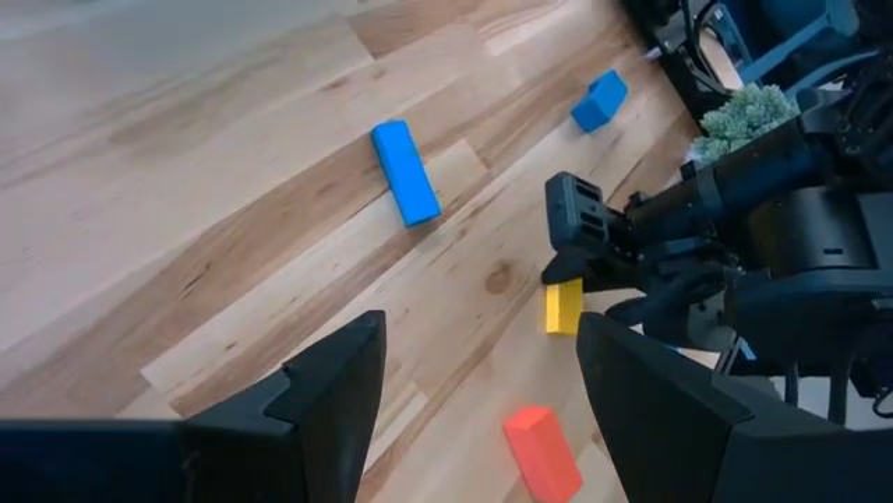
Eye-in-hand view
Could you tell me the width of the small blue cube block @ (x=593, y=112)?
Options: 3.5 centimetres | 14.5 centimetres | 7.1 centimetres
=> 3.5 centimetres
Can you see whether the red block @ (x=537, y=442) or the small blue cube block @ (x=593, y=112) is farther from the camera?
Options: the red block | the small blue cube block
=> the small blue cube block
